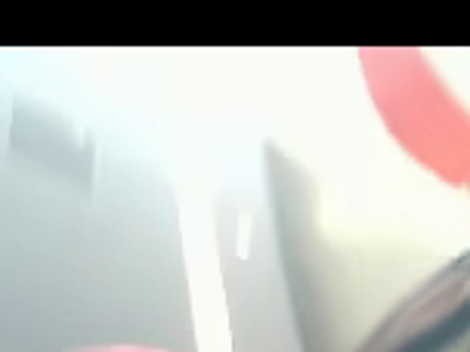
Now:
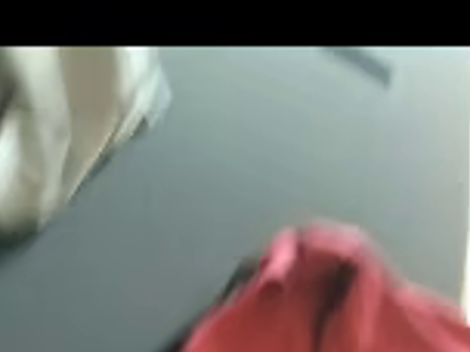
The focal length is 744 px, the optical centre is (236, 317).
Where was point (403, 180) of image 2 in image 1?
out of view
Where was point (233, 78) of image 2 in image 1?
out of view
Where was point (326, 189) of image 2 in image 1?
out of view
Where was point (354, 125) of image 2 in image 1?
out of view
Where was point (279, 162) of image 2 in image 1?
out of view
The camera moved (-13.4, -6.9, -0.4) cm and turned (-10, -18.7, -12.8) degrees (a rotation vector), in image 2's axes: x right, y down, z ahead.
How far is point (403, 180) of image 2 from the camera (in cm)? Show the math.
Same point in image 1: out of view, so can't triangulate
Depth by eye ≈ 58.4 cm
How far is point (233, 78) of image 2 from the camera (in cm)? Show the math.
Same point in image 1: out of view, so can't triangulate
Depth by eye ≈ 53.8 cm
